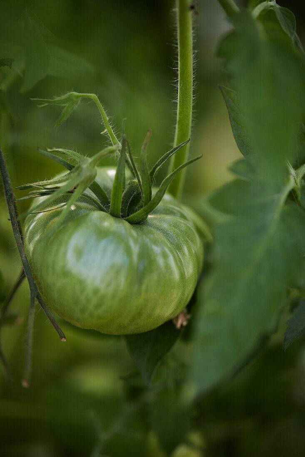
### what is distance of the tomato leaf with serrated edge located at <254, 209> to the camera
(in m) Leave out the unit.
0.26

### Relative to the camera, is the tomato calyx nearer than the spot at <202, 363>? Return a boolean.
False

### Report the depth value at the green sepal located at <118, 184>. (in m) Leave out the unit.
0.28

